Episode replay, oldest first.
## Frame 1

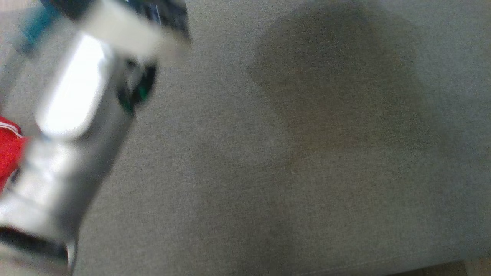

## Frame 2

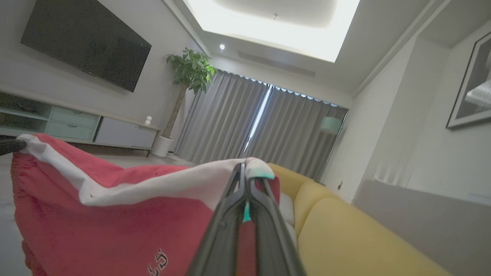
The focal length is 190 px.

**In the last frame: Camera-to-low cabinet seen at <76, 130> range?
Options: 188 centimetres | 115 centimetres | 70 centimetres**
188 centimetres

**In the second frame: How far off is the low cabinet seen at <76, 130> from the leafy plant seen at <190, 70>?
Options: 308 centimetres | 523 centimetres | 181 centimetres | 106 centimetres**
181 centimetres

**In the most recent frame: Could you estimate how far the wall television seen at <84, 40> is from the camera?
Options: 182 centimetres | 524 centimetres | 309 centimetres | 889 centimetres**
182 centimetres

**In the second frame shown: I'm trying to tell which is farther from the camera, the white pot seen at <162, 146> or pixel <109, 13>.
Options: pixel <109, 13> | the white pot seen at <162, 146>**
the white pot seen at <162, 146>

